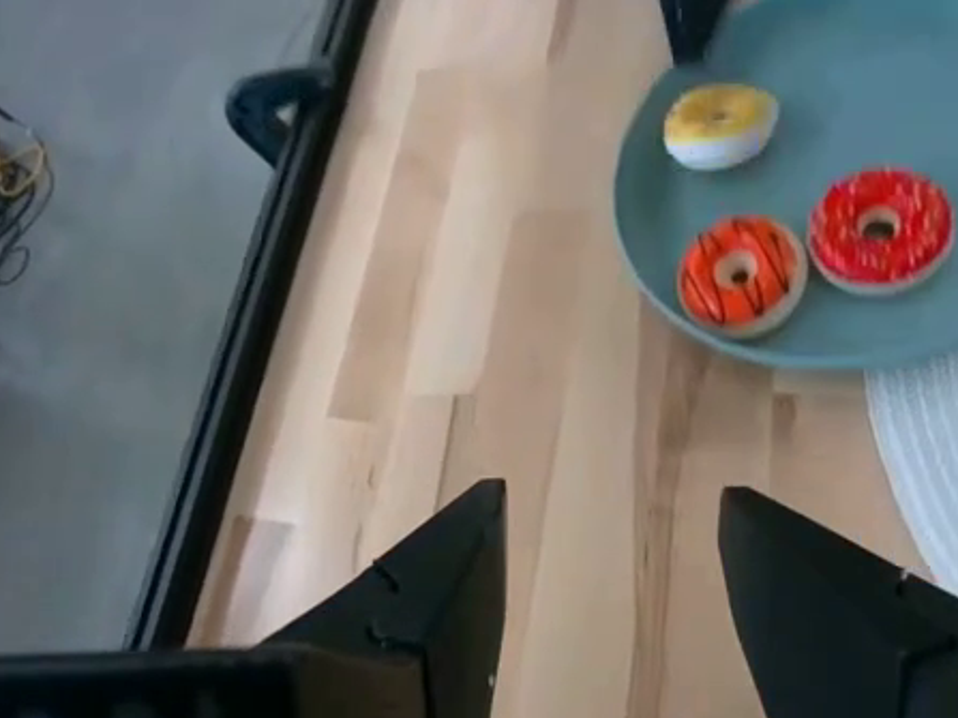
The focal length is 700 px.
Which way should the gripper drift, left or right, to bump into the mini red donut at (884, 213)?
Answer:
Right.
If image x increased to the left instead, would the x of the yellow mini donut at (721, 116) minus the x of the mini red donut at (884, 213) be negative or positive?
Answer:
Positive.
